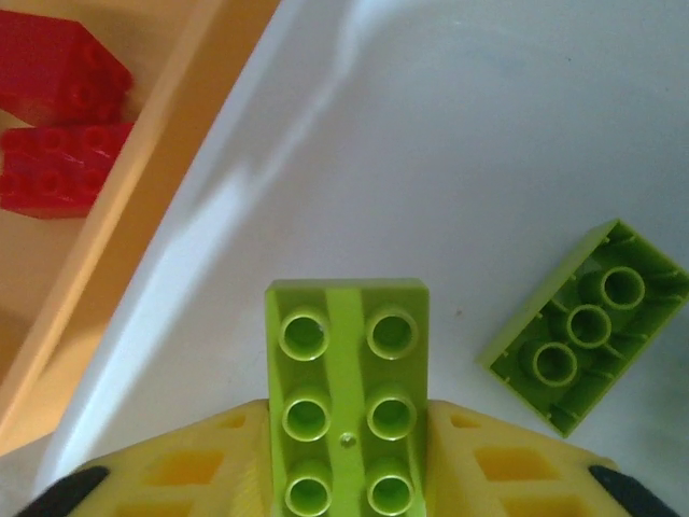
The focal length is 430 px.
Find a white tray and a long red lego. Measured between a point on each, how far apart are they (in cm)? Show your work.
White tray: pixel (441, 142), depth ≈ 16.4 cm
Long red lego: pixel (60, 78), depth ≈ 14.9 cm
Gap across the image ≈ 14.0 cm
Depth gap = 16.4 − 14.9 = 1.5 cm
Total distance = √(gap across the image² + depth gap²) = √(14.0² + 1.5²) = 14.1 cm
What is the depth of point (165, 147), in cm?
11.5
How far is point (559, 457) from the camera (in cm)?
6.6
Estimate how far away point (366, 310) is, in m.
0.082
